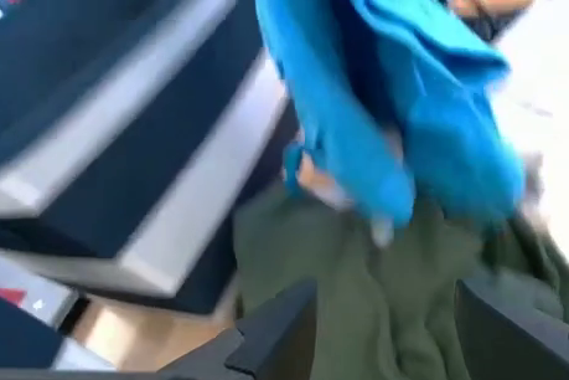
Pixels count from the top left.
Must the end effector translate rightward to align with the green garment at [397, 335]? Yes or no? Yes.
What is the remaining forward travel for the fingers to reach the green garment at [397, 335]? (in centimeters) No need to be exact. 12
Per the end effector's camera, does it need to go up or down to point at the green garment at [397, 335]? down
